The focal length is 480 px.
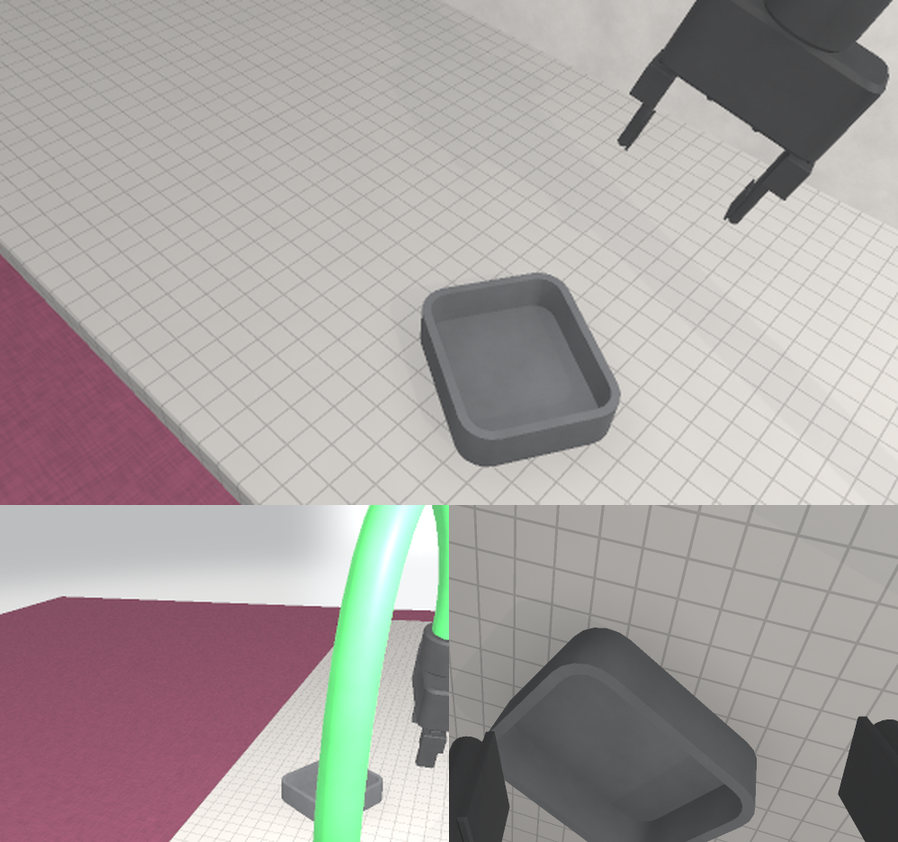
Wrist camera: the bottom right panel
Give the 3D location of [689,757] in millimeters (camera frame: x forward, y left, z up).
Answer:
(298, -9, -51)

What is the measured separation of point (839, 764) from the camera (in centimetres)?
28.6

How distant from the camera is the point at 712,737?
263 millimetres

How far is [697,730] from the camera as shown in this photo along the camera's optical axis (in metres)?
0.26

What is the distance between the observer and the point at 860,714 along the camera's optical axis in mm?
264

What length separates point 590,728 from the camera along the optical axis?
0.30 m

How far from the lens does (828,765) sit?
28.7cm

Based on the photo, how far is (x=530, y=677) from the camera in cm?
28.6

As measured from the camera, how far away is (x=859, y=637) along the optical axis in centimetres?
23.8

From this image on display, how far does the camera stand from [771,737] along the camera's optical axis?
28.2cm

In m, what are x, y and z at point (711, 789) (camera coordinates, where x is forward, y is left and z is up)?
(0.311, -0.023, -0.073)
